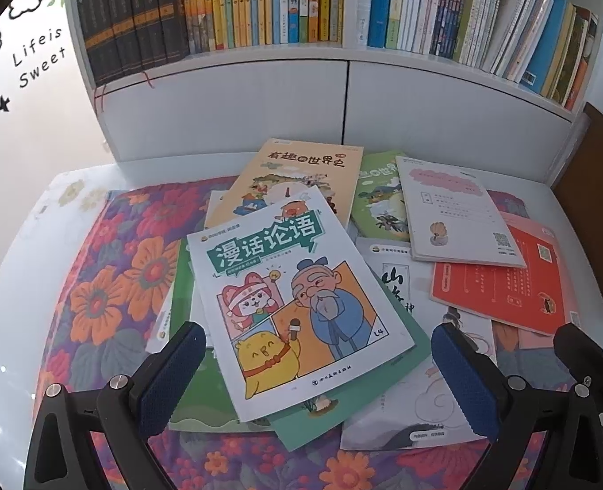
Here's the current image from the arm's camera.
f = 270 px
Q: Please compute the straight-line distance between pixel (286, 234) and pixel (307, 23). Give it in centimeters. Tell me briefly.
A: About 33.9 centimeters, straight-line.
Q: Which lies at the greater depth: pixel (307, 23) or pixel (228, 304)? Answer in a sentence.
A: The farther one is pixel (307, 23).
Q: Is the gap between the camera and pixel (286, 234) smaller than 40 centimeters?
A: yes
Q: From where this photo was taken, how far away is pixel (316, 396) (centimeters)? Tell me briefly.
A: 20.6 centimeters, roughly.
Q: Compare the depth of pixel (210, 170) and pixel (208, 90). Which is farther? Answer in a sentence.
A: I'd go with pixel (210, 170).
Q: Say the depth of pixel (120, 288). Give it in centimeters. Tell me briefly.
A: Looks like 29.0 centimeters.
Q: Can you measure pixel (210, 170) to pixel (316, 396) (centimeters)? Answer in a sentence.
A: I'd say 38.7 centimeters.
